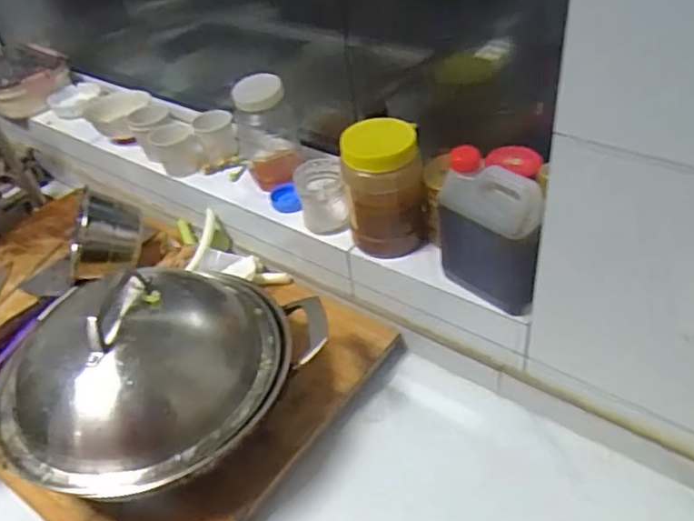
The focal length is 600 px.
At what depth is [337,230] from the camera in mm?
838

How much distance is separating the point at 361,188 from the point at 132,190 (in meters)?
0.590

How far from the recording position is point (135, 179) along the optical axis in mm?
1122

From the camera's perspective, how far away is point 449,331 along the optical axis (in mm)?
765

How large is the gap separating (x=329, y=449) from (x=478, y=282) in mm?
271

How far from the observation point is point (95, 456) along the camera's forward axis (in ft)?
2.020

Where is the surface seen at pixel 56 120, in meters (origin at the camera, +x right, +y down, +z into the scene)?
(-0.568, -0.276, 1.227)

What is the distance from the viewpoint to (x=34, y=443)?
63.5 centimetres

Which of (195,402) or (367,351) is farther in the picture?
(367,351)

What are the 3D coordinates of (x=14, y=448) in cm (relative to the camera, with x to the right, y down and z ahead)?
(-33.6, 19.1, 63.6)

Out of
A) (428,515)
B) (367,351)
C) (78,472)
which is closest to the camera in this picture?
(78,472)

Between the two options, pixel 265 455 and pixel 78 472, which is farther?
pixel 265 455

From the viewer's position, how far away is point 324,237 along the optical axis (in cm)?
83.8

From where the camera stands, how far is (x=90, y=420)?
625mm

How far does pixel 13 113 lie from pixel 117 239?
1.722ft

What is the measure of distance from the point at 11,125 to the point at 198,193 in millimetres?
609

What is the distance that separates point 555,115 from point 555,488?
42.5 cm

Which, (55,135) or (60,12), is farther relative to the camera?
(60,12)

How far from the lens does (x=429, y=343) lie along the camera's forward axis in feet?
2.625

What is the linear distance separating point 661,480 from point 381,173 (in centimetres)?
46.9

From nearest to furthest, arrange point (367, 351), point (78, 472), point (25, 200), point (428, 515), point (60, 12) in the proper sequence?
1. point (78, 472)
2. point (428, 515)
3. point (367, 351)
4. point (25, 200)
5. point (60, 12)

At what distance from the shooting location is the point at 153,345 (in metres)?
0.636

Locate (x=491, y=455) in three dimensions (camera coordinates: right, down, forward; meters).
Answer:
(0.176, 0.235, 0.713)
